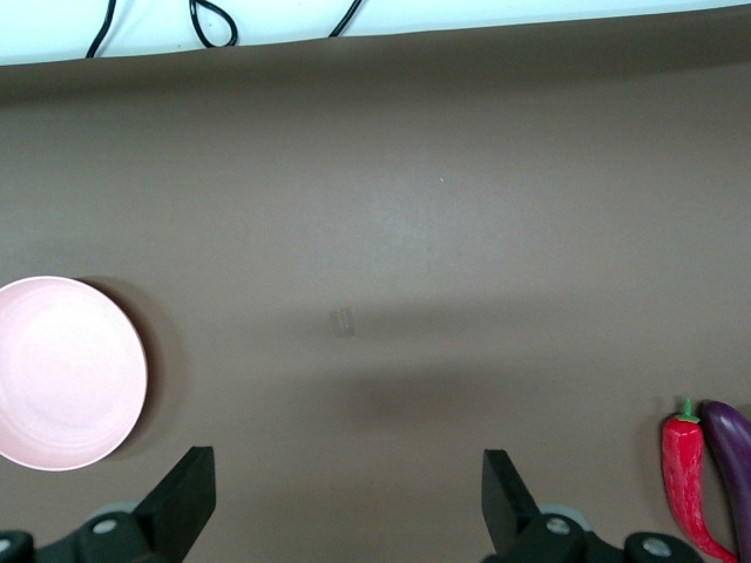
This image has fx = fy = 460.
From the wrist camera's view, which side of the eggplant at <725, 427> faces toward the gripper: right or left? left
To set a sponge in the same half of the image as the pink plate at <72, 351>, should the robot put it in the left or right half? left
